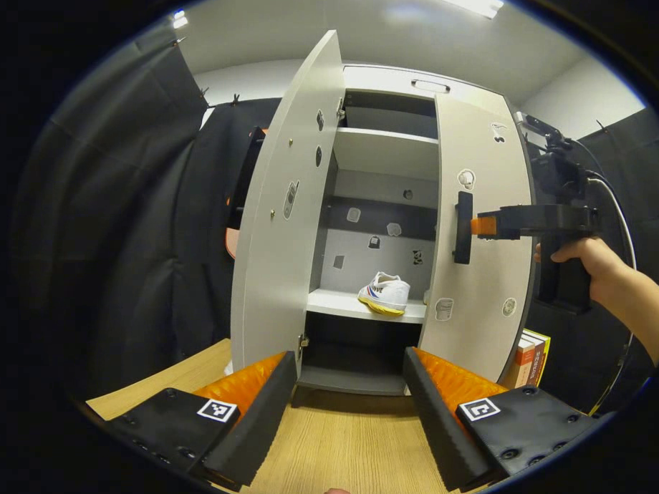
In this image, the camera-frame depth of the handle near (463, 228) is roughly 376 mm.
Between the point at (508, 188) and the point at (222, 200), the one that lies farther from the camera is the point at (222, 200).
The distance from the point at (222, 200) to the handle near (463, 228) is 1011 mm.
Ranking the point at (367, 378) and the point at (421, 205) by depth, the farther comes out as the point at (421, 205).
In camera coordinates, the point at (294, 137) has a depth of 250 mm.
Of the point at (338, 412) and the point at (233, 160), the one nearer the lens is the point at (338, 412).
